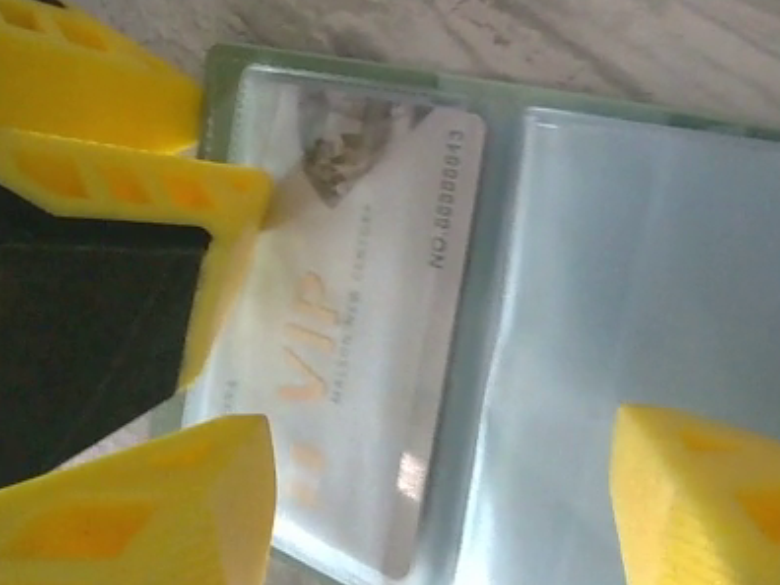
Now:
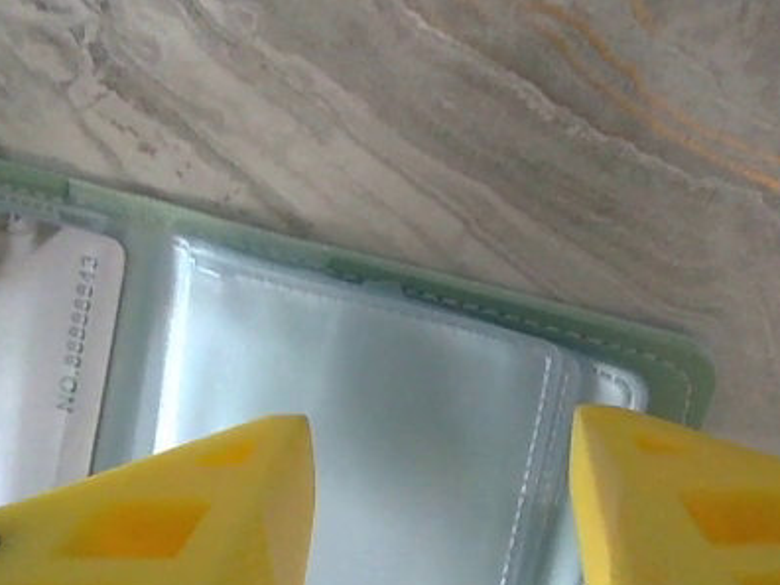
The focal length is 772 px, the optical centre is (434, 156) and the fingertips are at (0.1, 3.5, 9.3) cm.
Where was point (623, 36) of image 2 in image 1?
out of view
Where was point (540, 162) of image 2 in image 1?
out of view
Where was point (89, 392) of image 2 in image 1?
[455, 250]
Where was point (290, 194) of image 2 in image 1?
[630, 66]
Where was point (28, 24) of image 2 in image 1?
out of view
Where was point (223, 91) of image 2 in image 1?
out of view
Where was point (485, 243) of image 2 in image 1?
out of view
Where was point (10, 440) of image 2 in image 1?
[391, 294]
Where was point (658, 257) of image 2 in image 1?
out of view
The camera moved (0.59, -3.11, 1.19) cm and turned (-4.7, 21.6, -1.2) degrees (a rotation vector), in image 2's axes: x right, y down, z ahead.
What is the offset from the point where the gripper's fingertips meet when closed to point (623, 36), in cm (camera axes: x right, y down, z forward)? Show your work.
In image 1: out of view, so can't triangulate
Depth ≈ 10.7 cm
Right of the camera = (x − centre x) × depth ÷ focal length = (623 − 434) × 10.7 ÷ 772 = 2.6 cm
Down from the camera = (y − centre y) × depth ÷ focal length = (36 − 156) × 10.7 ÷ 772 = -1.7 cm
From the fingertips = (right, down, depth) − fingertips = (2.6, -1.7, 10.7) − (0.1, 3.5, 9.3) = (2.5, -5.2, 1.4) cm
Between the fingers? no
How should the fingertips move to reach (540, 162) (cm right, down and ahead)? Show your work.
In image 1: out of view, so can't triangulate
Depth ≈ 11.1 cm
Right of the camera = (x − centre x) × depth ÷ focal length = (540 − 434) × 11.1 ÷ 772 = 1.5 cm
Down from the camera = (y − centre y) × depth ÷ focal length = (162 − 156) × 11.1 ÷ 772 = 0.1 cm
From the fingertips = (right, down, depth) − fingertips = (1.5, 0.1, 11.1) − (0.1, 3.5, 9.3) = (1.4, -3.4, 1.8) cm
Between the fingers? no
